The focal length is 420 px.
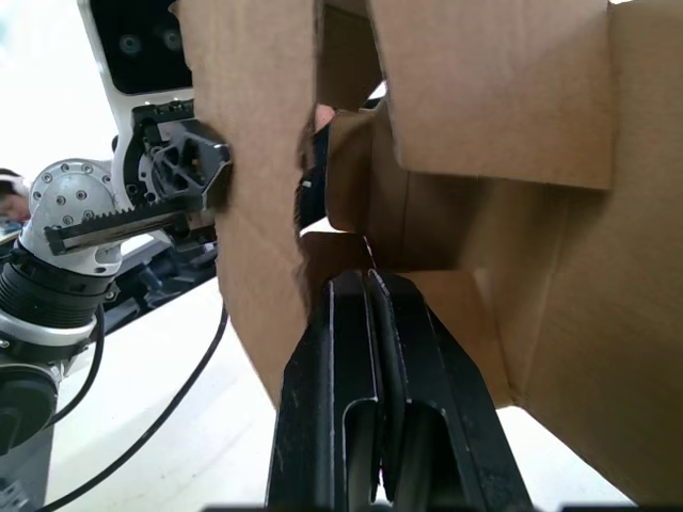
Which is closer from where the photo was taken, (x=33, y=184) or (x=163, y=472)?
(x=33, y=184)

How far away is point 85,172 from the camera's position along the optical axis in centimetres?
22.0

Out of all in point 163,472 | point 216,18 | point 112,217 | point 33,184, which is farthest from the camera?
point 163,472

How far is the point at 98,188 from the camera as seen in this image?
223 millimetres

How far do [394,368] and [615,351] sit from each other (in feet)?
0.138

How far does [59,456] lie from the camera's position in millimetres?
399

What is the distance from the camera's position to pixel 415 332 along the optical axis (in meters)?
0.069

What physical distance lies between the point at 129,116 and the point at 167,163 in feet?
0.112

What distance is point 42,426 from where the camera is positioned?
0.826ft

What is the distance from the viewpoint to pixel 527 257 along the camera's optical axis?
0.303ft

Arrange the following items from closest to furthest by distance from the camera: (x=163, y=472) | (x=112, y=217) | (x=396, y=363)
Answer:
1. (x=396, y=363)
2. (x=112, y=217)
3. (x=163, y=472)

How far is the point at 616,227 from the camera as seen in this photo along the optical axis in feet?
0.230

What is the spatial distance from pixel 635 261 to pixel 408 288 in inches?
1.49

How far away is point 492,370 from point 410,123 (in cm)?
6.7

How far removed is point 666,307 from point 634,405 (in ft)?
0.066

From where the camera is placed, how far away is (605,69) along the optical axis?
0.223 feet

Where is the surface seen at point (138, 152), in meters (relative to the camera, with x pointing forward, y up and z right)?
(0.163, 0.039, -0.080)

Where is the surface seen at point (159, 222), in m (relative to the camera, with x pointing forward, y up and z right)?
(0.144, 0.010, -0.063)

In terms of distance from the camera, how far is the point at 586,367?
0.264ft

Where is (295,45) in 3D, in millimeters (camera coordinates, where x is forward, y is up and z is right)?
(73, 37, -8)

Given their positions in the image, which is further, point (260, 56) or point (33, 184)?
point (33, 184)

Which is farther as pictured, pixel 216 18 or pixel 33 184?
pixel 33 184
